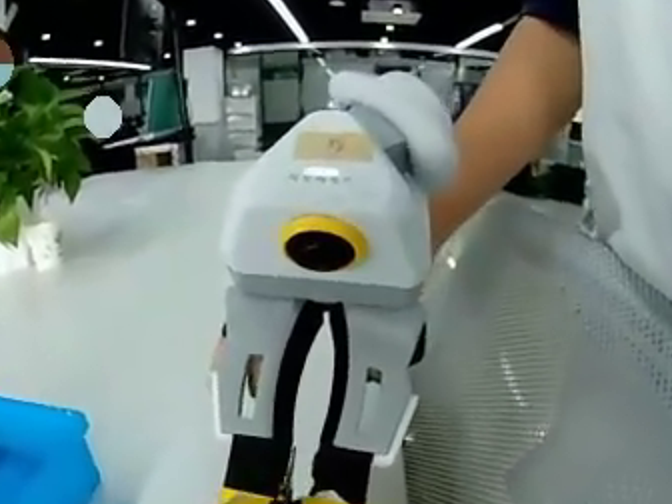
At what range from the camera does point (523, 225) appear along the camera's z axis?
0.276 m

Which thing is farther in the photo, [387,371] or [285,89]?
[285,89]

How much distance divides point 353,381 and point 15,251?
673mm

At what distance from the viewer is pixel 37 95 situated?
0.524 meters

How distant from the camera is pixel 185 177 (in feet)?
4.541

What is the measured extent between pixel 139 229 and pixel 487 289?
0.697 m

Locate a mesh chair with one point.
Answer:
[575, 487]

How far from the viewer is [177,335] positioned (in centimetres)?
39.3

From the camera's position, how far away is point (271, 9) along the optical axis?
15.003 ft

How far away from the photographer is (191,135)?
1.851 meters

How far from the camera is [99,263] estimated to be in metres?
0.591

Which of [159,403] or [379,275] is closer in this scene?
[379,275]

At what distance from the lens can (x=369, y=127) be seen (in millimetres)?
140

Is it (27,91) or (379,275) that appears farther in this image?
(27,91)

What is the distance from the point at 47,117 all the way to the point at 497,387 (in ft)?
2.218

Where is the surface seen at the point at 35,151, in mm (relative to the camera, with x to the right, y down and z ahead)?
(-440, -170, 506)

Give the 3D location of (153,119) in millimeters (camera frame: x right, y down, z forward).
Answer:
(-748, -584, 1610)

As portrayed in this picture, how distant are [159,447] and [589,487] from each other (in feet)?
0.896
